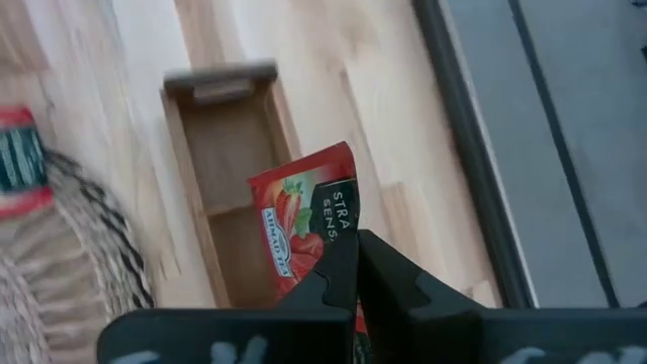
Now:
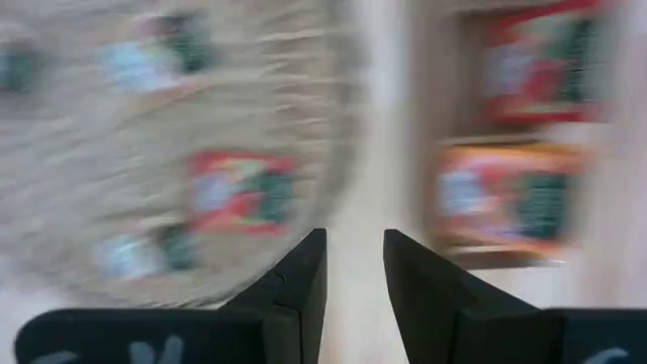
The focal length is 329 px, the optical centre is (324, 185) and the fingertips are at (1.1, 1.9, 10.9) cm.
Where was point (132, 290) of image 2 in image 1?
out of view
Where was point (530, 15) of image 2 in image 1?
[280, 175]
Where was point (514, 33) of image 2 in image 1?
[268, 197]
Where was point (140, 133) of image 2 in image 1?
out of view
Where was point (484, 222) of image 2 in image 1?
out of view
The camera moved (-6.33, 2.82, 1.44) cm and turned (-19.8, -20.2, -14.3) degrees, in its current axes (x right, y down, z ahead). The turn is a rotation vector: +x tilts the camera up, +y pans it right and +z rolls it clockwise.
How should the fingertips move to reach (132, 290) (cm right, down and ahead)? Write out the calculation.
Match in image 1: out of view, so can't triangulate
Depth ≈ 27.8 cm
Right of the camera ≈ -16.4 cm
Down from the camera ≈ 9.0 cm
Offset = (right, down, depth) − fingertips = (-16.4, 9.0, 27.8) − (1.1, 1.9, 10.9) = (-17.5, 7.1, 16.9) cm
Would the fingertips close on that exact spot? no
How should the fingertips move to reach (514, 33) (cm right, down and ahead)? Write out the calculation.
Match in image 1: (268, 197)
Lens distortion: small
Corrected for the turn = (268, 197) rotated by (19.8, 20.2, 14.3) degrees = (399, 80)
Parallax in x = 399 − 514 = -115 px
Pixels from centre = 399 − 324 = 75 px
Depth = (focal length × move right − pixels from centre × move ahead) ÷ parallax = (329 × (-6.33) − 75 × 1.44) ÷ (-115) = (-2082.57 − 108) ÷ (-115) = -2190.57 ÷ (-115) = 19.0 cm
Right of the camera ≈ 11.1 cm
Down from the camera ≈ -8.9 cm
Offset = (right, down, depth) − fingertips = (11.1, -8.9, 19.0) − (1.1, 1.9, 10.9) = (10.0, -10.8, 8.1) cm
Would the fingertips close on that exact spot? no
